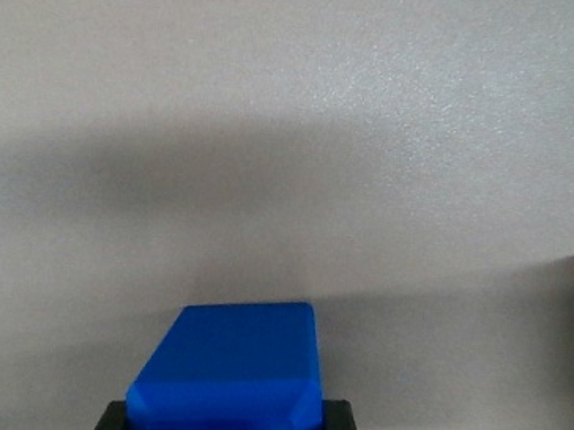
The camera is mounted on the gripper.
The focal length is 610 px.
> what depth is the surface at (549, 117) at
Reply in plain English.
The surface at (549, 117) lies at roughly 19.9 cm from the camera.
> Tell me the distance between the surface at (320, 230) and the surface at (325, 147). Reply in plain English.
Going straight from the surface at (320, 230) to the surface at (325, 147) covers 2.8 cm.
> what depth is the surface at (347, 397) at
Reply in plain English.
The distance from the camera to the surface at (347, 397) is 20.9 cm.
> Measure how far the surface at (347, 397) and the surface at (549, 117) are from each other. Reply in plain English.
The actual distance between the surface at (347, 397) and the surface at (549, 117) is close to 11.5 cm.
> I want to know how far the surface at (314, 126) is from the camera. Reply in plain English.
The estimated depth of the surface at (314, 126) from the camera is 20.1 cm.
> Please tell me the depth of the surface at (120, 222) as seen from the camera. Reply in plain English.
From the lens, the surface at (120, 222) is about 20.5 cm away.
